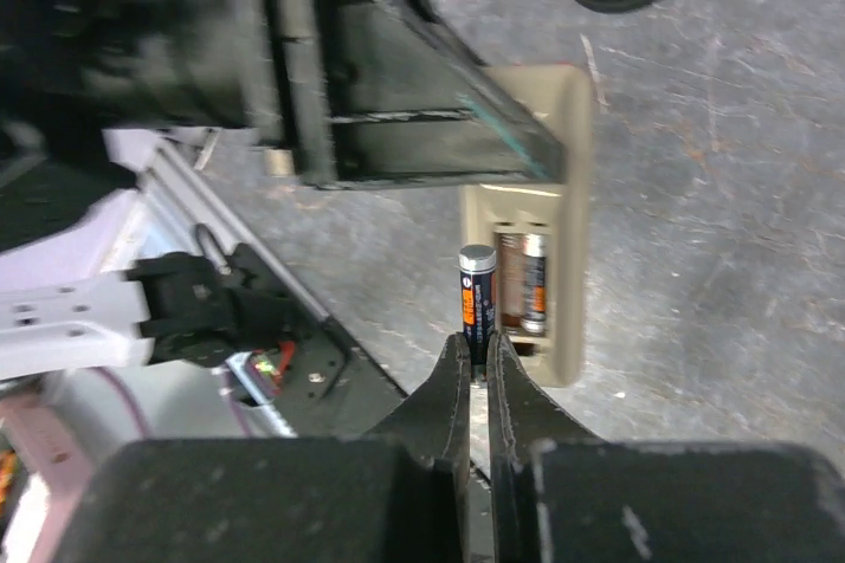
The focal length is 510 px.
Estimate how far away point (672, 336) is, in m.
0.367
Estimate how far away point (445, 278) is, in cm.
45.2
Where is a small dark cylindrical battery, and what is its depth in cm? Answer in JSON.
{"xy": [535, 292], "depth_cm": 20.4}
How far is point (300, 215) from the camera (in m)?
0.533
